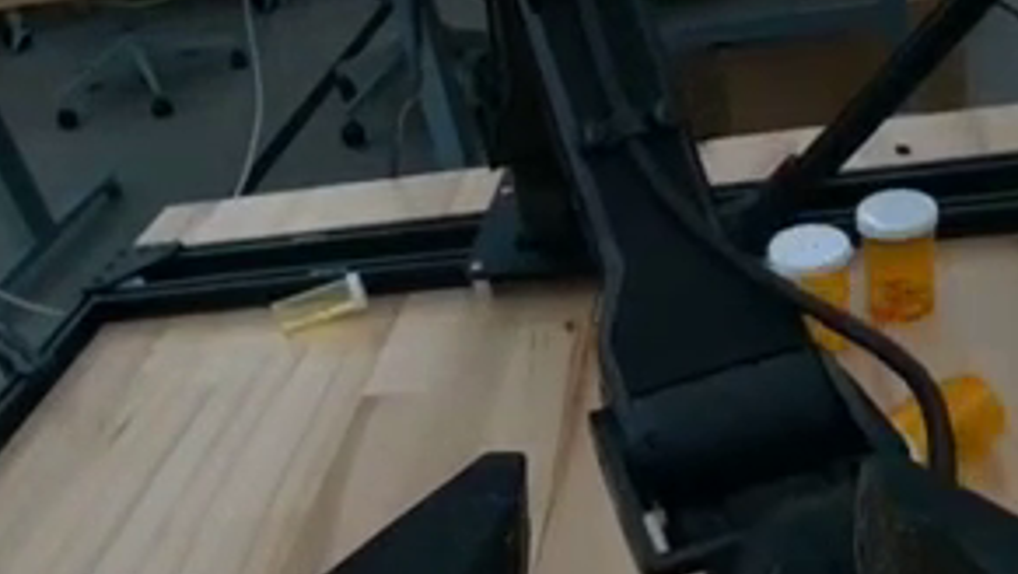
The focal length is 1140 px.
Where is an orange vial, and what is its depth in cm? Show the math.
Pixel: (897, 218)
Endpoints: (897, 190), (897, 320)
Span in pixels = 320 - 190 = 130 px
True span ≈ 7.7 cm
Depth = focal length * true span / span in pixels = 1140 * 7.7 / 130 = 67.5 cm
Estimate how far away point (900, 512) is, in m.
0.094
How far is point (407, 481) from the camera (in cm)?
64.0
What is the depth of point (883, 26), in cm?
233.8
